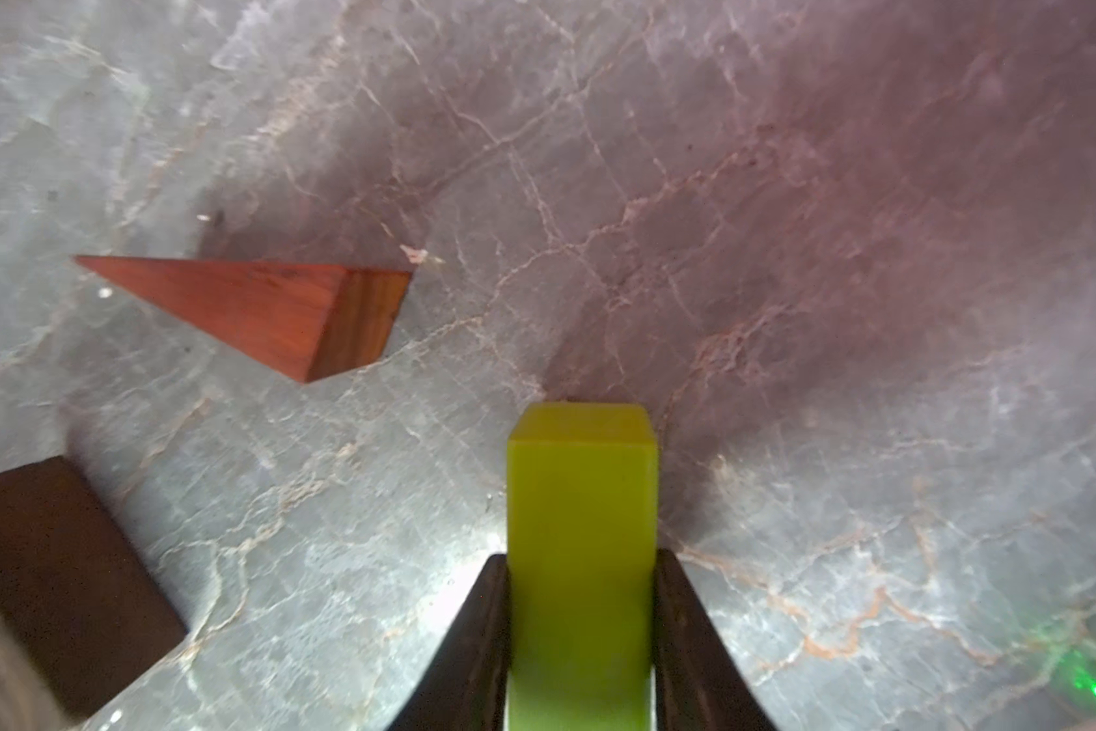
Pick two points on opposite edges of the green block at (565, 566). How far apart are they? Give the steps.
True span ~ 2.8 cm
Edges: (509, 566), (652, 567)
Span in the image = sqrt((652 - 509)**2 + (567 - 566)**2) = 143 px
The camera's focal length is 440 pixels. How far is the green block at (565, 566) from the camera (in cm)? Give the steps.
Depth = focal length * true span / span in the image = 440 * 2.8 / 143 = 8.6 cm
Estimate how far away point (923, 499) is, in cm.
11.3
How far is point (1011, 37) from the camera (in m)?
0.10
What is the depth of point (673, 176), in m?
0.11
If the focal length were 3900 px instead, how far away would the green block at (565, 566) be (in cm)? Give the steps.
Depth = focal length * true span / span in the image = 3900 * 2.8 / 143 = 76.4 cm
